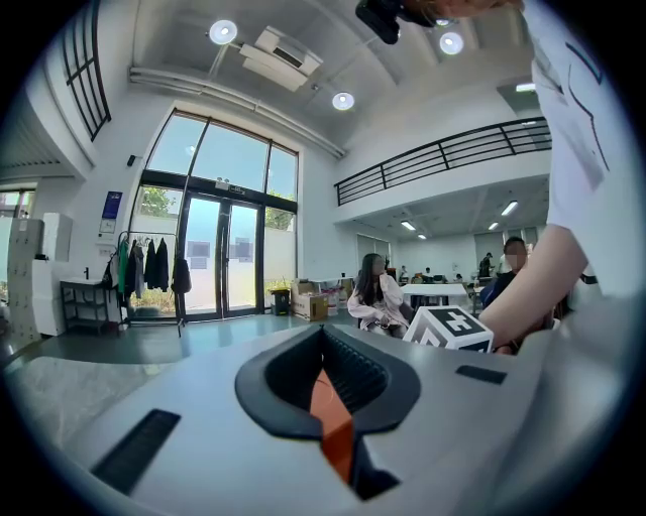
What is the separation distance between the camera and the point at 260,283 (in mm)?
3177

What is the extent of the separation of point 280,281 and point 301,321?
1146 millimetres

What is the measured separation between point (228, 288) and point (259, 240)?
1.218 meters

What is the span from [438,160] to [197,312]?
5714mm

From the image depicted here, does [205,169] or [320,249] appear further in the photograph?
[320,249]

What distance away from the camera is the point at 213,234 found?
257.6cm

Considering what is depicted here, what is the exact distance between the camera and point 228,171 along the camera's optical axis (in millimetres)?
2740

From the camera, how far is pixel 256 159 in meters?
3.195

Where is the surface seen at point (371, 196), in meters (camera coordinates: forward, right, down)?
(3.607, 1.274, -1.504)

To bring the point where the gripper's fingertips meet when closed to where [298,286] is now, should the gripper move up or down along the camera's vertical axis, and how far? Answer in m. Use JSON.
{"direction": "down", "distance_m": 0.617}

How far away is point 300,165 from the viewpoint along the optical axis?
3852 mm

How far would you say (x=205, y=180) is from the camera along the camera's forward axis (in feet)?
7.777

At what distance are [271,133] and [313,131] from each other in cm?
113.9

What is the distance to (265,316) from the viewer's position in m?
2.992

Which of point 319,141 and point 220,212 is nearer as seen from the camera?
point 220,212

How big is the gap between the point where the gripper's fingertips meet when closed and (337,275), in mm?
4315

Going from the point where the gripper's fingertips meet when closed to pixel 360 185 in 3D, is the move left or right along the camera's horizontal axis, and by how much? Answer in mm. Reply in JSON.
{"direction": "right", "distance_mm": 1054}

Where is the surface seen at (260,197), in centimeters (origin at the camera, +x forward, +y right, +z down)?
(320.5, -138.3, -132.8)

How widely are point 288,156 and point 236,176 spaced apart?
5.637 feet

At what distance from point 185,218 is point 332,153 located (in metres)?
4.401

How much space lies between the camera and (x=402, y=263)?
754.0 centimetres

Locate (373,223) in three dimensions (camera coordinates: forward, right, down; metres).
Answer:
(5.157, 1.849, -1.133)

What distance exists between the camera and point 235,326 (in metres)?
2.365

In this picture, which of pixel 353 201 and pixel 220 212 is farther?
pixel 353 201

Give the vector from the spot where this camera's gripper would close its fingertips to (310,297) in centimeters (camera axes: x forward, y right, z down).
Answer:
(272.3, -22.4, 76.6)
